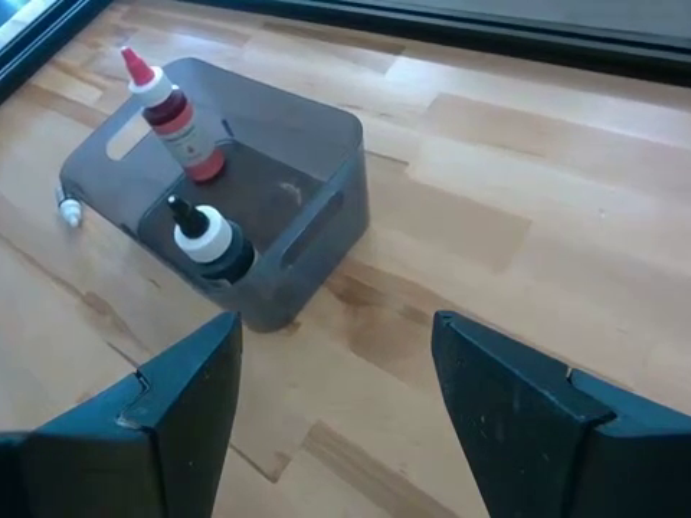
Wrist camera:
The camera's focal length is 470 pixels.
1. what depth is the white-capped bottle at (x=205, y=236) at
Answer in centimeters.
about 23.4 cm
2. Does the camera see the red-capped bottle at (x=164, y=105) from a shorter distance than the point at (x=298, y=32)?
yes
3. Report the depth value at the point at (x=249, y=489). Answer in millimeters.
about 263 mm
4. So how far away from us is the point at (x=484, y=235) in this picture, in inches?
about 12.3 in
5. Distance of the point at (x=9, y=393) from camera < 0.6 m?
yes
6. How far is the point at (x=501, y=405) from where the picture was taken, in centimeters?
about 8.1 cm
